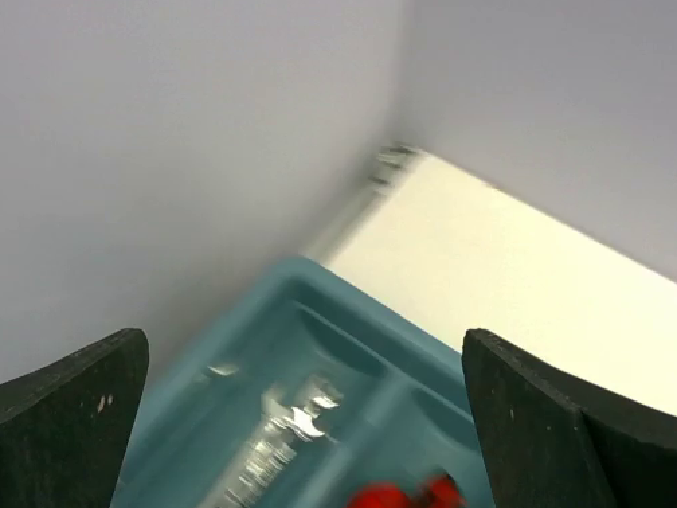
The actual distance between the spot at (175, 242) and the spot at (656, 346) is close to 46.1 cm.
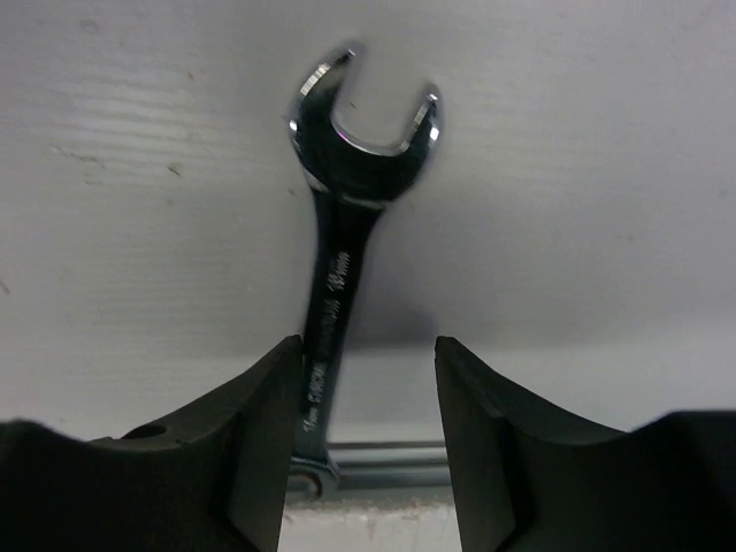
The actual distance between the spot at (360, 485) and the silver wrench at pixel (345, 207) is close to 13.2 cm.
